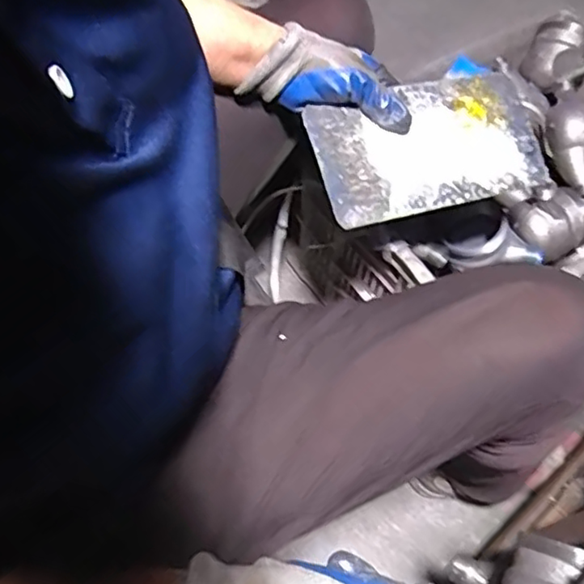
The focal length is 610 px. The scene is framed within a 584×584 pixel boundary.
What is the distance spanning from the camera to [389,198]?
53.7 cm

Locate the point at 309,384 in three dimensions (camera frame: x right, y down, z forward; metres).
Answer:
(0.011, 0.060, 0.393)

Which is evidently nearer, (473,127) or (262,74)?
(262,74)

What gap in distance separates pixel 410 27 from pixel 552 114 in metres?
0.581

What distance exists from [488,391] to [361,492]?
10.4 centimetres

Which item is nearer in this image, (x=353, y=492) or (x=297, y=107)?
(x=353, y=492)

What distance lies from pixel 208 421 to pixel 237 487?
4.4 cm

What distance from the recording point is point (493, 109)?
1.953 ft

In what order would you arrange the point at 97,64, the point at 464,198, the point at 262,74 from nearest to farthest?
the point at 97,64 → the point at 262,74 → the point at 464,198

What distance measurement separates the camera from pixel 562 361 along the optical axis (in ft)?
1.301

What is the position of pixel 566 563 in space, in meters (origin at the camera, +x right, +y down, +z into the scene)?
(0.187, 0.185, 0.417)

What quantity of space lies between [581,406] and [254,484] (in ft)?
0.766

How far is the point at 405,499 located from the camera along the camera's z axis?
781 millimetres

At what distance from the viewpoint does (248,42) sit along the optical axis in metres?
0.492

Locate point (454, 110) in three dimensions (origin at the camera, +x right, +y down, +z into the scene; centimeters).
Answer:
(15.5, -17.3, 58.2)

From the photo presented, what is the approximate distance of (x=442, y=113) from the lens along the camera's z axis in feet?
1.902

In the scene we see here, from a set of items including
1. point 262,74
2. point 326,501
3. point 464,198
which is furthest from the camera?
point 464,198

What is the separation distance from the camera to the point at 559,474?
2.231 ft

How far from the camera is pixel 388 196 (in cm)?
53.6

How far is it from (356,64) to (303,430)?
0.311 metres

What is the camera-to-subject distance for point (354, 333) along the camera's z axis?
1.339 feet

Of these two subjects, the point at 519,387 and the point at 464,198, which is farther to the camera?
the point at 464,198

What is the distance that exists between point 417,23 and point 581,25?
0.516 meters
